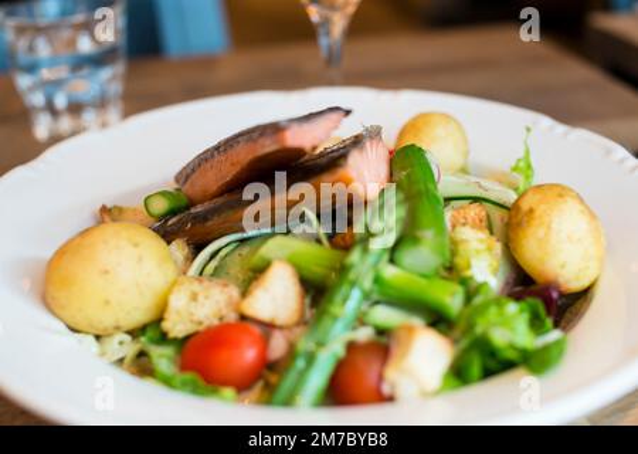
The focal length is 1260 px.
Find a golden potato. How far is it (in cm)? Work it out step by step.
Pixel: (109, 278)
Edges: (44, 298), (172, 260)
Apparent size = √((172 − 44)² + (298 − 260)²) = 134 px
Actual size ≈ 5.0 cm
Depth = focal length × actual size / apparent size = 1260 × 5.0 / 134 = 47.0 cm
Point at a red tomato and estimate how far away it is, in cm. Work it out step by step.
Pixel: (227, 355)
Edges: (182, 356), (265, 353)
Apparent size = √((265 − 182)² + (356 − 353)²) = 83 px
Actual size ≈ 2.9 cm
Depth = focal length × actual size / apparent size = 1260 × 2.9 / 83 = 44.0 cm
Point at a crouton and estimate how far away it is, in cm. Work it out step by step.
Pixel: (199, 305)
Edges: (162, 321), (238, 291)
Apparent size = √((238 − 162)² + (321 − 291)²) = 82 px
Actual size ≈ 3.0 cm
Depth = focal length × actual size / apparent size = 1260 × 3.0 / 82 = 46.1 cm
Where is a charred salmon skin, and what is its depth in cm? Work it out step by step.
Pixel: (315, 172)
Edges: (165, 237), (389, 155)
Apparent size = √((389 − 165)² + (237 − 155)²) = 239 px
Actual size ≈ 9.1 cm
Depth = focal length × actual size / apparent size = 1260 × 9.1 / 239 = 48.0 cm
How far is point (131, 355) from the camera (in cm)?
47.2
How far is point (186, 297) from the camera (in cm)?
46.2
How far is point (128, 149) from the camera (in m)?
0.611
